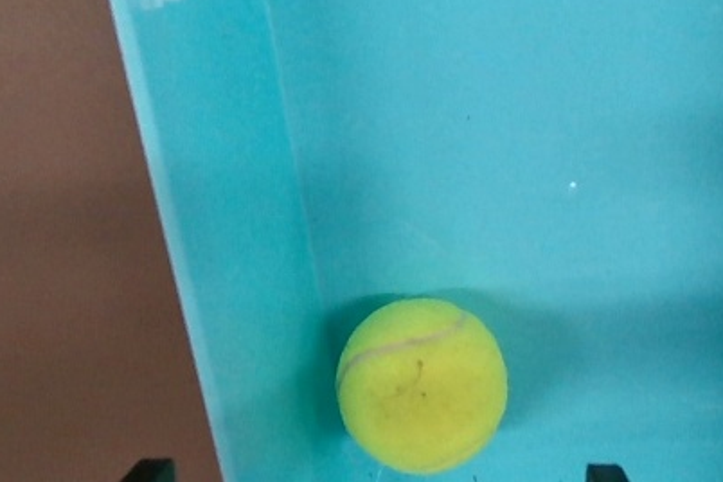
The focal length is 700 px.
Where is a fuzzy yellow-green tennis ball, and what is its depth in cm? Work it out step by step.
Location: (421, 374)
Opposite edges: (361, 323), (483, 445)
Span in pixels = √((483 − 361)² + (445 − 323)²) = 173 px
True span ≈ 6.3 cm
Distance from the camera = focal length × true span ÷ span in pixels = 700 × 6.3 ÷ 173 = 25.5 cm
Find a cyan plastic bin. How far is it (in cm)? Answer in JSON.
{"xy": [621, 71], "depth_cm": 26.5}
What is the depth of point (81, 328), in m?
0.31
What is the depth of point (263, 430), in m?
0.23
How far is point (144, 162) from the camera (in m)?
0.29
